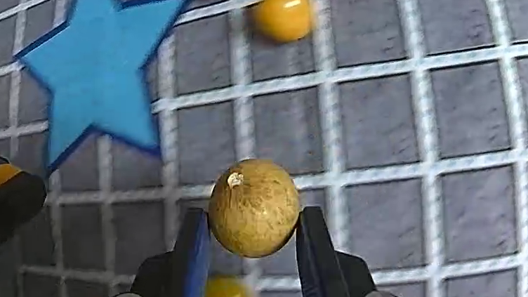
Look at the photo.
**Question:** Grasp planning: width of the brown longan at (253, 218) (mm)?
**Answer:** about 24 mm

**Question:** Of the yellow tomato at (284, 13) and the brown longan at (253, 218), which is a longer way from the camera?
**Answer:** the yellow tomato

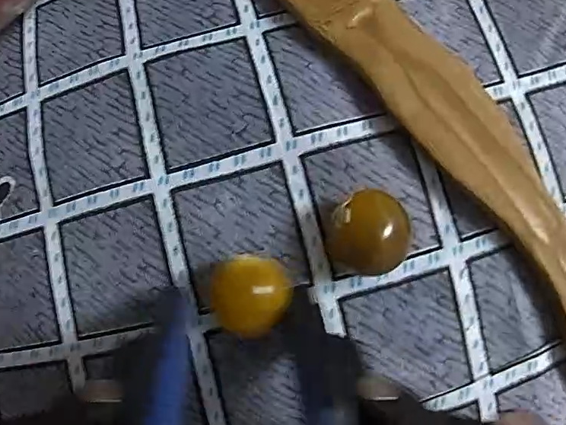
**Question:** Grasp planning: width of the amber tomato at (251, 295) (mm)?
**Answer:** about 21 mm

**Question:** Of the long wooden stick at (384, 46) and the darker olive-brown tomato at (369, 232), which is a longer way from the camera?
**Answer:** the long wooden stick

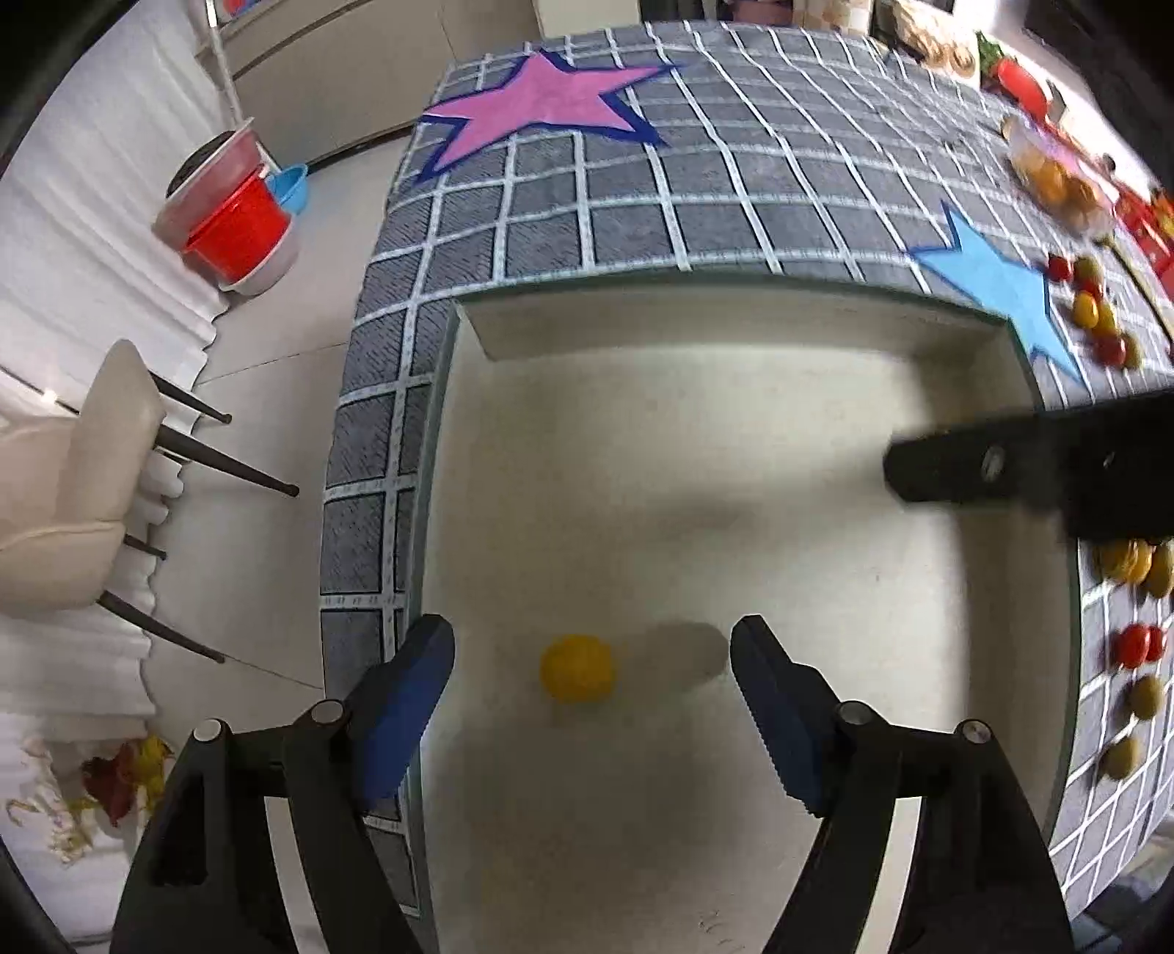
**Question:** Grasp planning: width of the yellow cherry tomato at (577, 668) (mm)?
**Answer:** about 21 mm

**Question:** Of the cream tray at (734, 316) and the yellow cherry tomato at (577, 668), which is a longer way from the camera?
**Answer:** the cream tray

